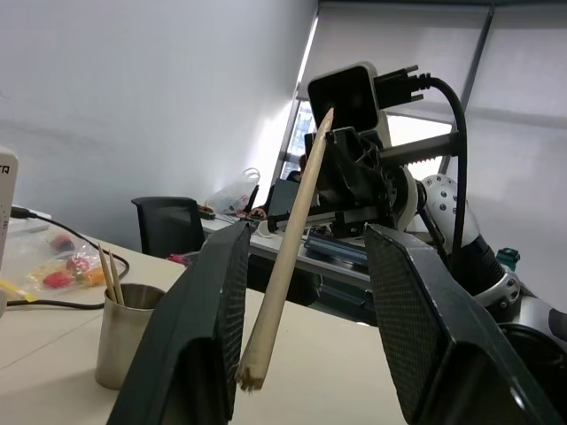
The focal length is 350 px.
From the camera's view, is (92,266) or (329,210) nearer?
(329,210)

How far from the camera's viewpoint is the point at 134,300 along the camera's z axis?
0.39 metres

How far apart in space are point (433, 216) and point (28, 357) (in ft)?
1.34

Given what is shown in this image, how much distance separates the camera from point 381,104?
0.23 meters

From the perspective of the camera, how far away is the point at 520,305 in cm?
30.7

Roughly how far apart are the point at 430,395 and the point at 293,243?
0.05 m

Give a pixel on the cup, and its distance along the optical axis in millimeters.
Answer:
[128, 333], 348 millimeters

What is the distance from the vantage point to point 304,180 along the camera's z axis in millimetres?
127

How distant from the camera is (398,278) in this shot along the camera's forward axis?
7.6 centimetres

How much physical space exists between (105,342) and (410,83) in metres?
0.35

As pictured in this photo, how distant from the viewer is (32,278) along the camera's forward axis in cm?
48.2

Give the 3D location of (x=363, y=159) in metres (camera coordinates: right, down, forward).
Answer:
(0.045, -0.031, 0.198)

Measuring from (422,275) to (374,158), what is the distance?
0.14 m

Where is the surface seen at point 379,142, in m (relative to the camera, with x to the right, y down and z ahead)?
(0.061, -0.046, 0.221)

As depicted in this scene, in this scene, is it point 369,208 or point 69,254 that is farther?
point 69,254

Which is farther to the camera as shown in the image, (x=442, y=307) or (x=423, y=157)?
(x=423, y=157)

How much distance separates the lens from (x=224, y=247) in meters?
0.08

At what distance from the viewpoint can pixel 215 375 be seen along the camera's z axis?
2.46 inches
